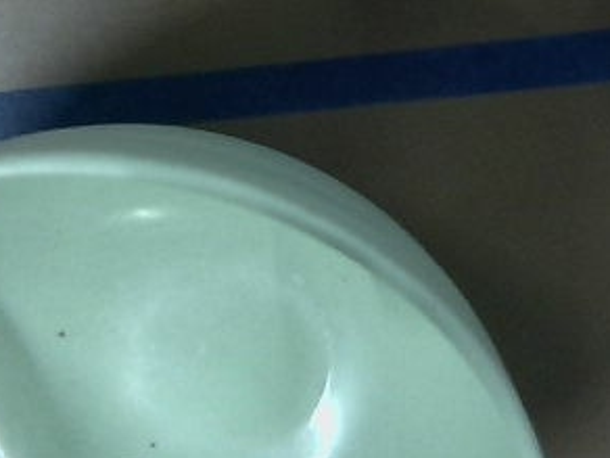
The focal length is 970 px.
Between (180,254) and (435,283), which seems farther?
(180,254)

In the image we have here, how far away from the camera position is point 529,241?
0.189 meters

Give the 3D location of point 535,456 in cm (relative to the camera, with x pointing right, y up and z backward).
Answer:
(3.3, -3.2, -14.0)

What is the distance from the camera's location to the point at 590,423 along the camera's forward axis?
20.6 cm

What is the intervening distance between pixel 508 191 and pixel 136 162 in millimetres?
81

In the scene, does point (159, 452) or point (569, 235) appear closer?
point (569, 235)

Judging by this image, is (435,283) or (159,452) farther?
(159,452)

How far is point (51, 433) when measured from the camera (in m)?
0.215

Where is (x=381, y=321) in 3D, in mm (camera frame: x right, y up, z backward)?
(14, -17, -182)

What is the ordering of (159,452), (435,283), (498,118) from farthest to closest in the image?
(159,452)
(498,118)
(435,283)

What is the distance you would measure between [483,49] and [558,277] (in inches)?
1.95

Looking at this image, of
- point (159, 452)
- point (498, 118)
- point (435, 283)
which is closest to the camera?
point (435, 283)

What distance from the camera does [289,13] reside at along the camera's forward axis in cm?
17.4

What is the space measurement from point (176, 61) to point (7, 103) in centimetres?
3.5

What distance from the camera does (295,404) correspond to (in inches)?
8.07

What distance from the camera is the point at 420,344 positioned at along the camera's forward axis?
17.4 centimetres

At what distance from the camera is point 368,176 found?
7.35 inches

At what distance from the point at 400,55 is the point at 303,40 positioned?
1.8 cm

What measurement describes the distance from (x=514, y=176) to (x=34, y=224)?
0.300 ft

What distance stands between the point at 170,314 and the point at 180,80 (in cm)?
4.8

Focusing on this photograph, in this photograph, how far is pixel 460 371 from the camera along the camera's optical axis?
0.162 meters

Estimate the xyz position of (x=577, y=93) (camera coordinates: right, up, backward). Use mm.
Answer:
(50, 25, -174)

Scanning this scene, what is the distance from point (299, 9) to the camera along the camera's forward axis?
0.569ft
